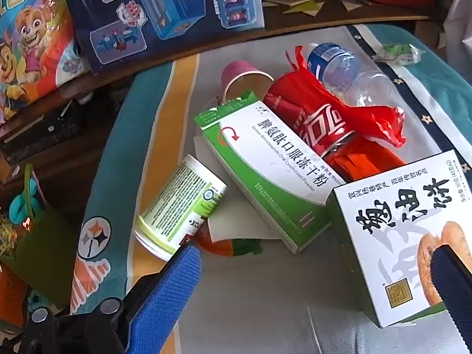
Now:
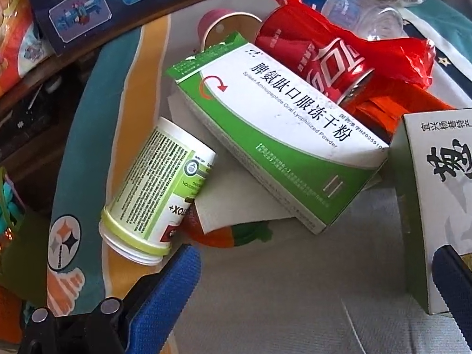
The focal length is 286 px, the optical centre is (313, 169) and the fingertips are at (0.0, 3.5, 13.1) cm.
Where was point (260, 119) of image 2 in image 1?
[260, 165]
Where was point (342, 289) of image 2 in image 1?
[307, 298]
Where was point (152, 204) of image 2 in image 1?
[177, 217]
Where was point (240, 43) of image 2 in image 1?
[252, 100]
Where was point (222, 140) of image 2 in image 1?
[232, 177]
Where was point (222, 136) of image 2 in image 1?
[232, 174]
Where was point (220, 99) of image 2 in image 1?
[233, 147]
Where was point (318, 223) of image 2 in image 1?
[294, 245]
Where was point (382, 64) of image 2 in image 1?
[359, 127]
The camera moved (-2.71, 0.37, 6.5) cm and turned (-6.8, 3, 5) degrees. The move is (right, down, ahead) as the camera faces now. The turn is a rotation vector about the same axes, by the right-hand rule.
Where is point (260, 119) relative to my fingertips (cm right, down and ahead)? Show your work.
Same point in image 1: (260, 165)
Lens distortion: small
With the camera's turn undone = (260, 165) rotated by (6.8, -3, -5) degrees = (242, 136)
Shift in x = 242 - 260 = -18 px
Pixels from centre = 242 - 313 = -71 px
Depth = (focal length * move right - pixels from centre * move ahead) / shift = (286 * (-2.71) - (-71) * 6.5) / (-18) = (-775.06 - (-461.5)) / (-18) = -313.56 / (-18) = 17.4 cm
Right of the camera = (x - centre x) * depth / focal length = (260 - 313) * 17.4 / 286 = -3.2 cm
Down from the camera = (y - centre y) * depth / focal length = (119 - 169) * 17.4 / 286 = -3.0 cm
From the fingertips = (right, down, depth) - fingertips = (-3.2, -3.0, 17.4) - (0.0, 3.5, 13.1) = (-3.2, -6.5, 4.3) cm
Between the fingers? no
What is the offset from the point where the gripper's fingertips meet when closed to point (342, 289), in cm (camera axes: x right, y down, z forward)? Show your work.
Same point in image 1: (307, 298)
Lens distortion: noticeable, but triangulation still works here
With the camera's turn undone = (307, 298) rotated by (6.8, -3, -5) degrees = (302, 260)
Shift in x = 302 - 342 = -40 px
Pixels from centre = 302 - 313 = -11 px
Depth = (focal length * move right - pixels from centre * move ahead) / shift = (286 * (-2.71) - (-11) * 6.5) / (-40) = (-775.06 - (-71.5)) / (-40) = -703.56 / (-40) = 17.6 cm
Right of the camera ~ 1.9 cm
Down from the camera ~ 7.9 cm
From the fingertips = (right, down, depth) - fingertips = (1.9, 7.9, 17.6) - (0.0, 3.5, 13.1) = (1.9, 4.4, 4.5) cm
Between the fingers? no
